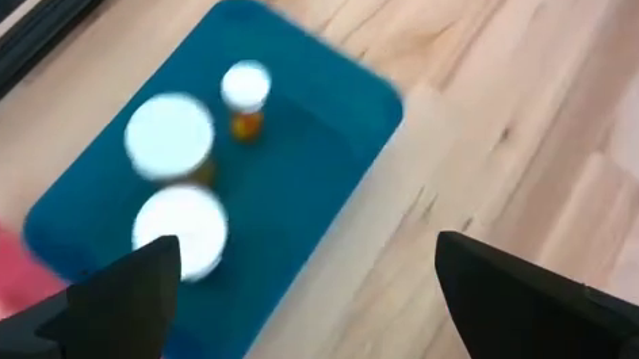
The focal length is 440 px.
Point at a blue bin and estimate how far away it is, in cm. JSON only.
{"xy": [317, 160], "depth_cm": 30.3}
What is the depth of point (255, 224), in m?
0.289
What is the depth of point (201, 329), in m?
0.269
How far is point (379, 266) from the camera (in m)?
0.285
